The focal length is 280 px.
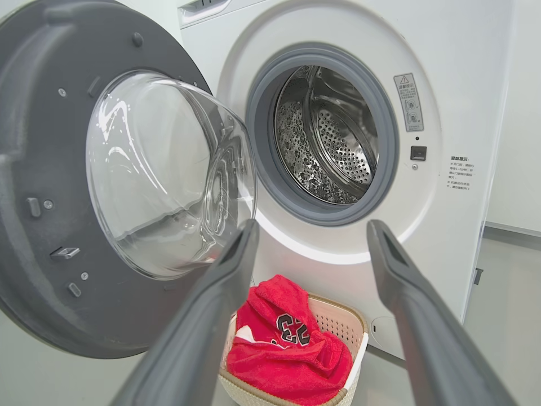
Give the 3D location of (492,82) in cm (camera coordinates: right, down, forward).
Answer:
(26.0, -14.3, 30.4)

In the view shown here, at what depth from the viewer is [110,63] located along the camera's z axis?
32.0cm

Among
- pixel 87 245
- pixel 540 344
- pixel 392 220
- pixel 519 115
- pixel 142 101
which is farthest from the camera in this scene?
pixel 519 115

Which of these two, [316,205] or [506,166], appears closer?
[316,205]

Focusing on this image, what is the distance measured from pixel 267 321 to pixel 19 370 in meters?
0.673

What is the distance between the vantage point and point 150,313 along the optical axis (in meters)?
0.357

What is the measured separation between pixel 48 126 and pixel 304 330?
56.7 centimetres

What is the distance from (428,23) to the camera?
0.327 m

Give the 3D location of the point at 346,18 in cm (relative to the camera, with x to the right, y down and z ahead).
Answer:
(10.9, -26.2, 40.0)

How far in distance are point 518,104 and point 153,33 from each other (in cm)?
91.5

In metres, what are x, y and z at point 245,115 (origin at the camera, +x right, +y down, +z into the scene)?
(-0.050, -0.180, 0.599)

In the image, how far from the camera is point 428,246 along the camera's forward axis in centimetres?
42.0

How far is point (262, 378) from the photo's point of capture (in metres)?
0.520

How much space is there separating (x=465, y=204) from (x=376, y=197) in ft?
0.453

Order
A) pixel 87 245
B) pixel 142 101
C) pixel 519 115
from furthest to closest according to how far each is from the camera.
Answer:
pixel 519 115
pixel 142 101
pixel 87 245

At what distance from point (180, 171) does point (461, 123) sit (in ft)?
1.212

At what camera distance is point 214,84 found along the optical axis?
60.1 cm

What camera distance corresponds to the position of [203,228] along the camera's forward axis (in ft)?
1.348

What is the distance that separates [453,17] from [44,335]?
1.784 ft

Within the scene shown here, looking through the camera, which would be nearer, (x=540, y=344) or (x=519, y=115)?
(x=540, y=344)

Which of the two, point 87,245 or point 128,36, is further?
point 128,36

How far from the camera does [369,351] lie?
0.606 m

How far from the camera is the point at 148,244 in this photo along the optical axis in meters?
0.349
